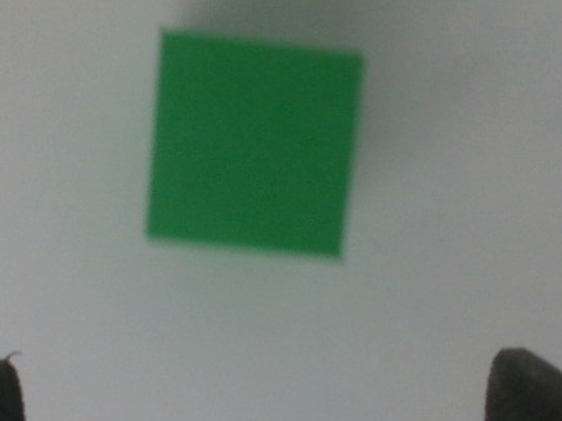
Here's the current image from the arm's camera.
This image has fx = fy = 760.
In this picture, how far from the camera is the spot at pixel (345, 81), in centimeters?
Somewhere near 18 cm.

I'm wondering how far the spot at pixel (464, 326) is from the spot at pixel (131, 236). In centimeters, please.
Approximately 11 cm.

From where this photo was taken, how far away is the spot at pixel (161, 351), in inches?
I'd estimate 9 in.

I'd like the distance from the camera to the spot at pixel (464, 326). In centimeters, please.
The spot at pixel (464, 326) sits about 25 cm away.

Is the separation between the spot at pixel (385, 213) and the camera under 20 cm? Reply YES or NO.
NO

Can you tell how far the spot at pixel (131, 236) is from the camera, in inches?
9 in or so.

